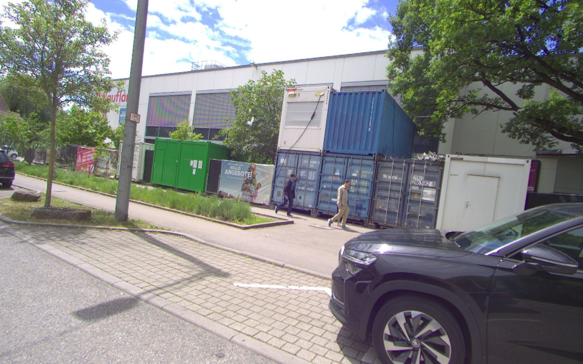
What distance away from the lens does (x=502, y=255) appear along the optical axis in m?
2.40

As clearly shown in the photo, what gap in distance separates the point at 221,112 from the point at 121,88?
21.7 m

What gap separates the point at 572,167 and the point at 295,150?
16938mm

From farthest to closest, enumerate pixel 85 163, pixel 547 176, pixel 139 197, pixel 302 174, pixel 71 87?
pixel 85 163 → pixel 547 176 → pixel 302 174 → pixel 139 197 → pixel 71 87

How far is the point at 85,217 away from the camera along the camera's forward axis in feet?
24.0

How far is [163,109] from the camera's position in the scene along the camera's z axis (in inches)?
1381

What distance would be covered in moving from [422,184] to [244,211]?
6.55 m

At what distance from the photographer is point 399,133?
14.9m

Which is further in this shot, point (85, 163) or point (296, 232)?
point (85, 163)

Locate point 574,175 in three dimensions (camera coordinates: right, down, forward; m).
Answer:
(16.73, -0.33, 18.61)

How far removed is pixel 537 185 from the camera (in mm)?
19416

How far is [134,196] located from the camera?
1206cm

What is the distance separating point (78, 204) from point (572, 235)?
38.2ft

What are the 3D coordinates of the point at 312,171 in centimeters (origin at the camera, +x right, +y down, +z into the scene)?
(95, -46, 1413)

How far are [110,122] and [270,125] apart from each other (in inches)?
1220

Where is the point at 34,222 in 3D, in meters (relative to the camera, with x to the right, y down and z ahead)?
(-5.54, 0.84, 6.76)

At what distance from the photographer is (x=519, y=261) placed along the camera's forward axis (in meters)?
2.33

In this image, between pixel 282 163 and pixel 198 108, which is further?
pixel 198 108

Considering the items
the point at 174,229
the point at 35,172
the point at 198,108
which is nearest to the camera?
the point at 174,229

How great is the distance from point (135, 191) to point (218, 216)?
16.7ft

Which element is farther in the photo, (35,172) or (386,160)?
(35,172)

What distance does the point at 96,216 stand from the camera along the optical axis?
8.29 m

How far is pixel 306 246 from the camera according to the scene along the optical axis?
7.46m
